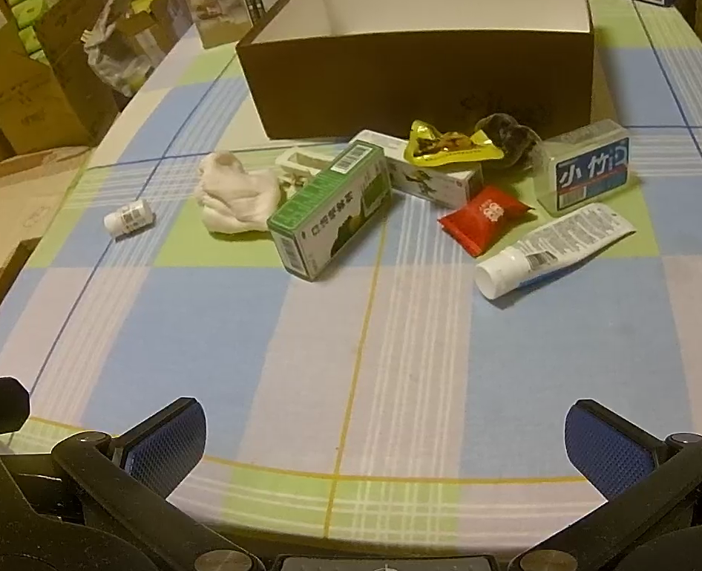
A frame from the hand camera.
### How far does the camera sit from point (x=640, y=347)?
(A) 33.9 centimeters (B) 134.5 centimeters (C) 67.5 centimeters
(A) 33.9 centimeters

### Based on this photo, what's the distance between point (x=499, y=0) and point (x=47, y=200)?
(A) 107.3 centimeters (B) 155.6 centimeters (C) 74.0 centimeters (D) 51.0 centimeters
(A) 107.3 centimeters

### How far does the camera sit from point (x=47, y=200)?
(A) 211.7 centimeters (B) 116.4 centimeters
(B) 116.4 centimeters

